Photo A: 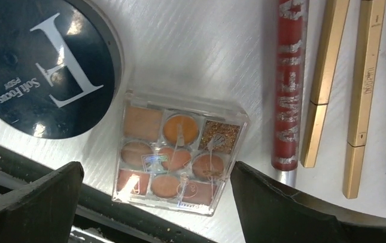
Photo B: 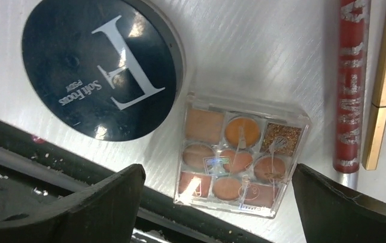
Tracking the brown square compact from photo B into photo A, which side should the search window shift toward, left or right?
Left
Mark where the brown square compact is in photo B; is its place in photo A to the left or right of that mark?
Left
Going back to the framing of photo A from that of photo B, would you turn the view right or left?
Right
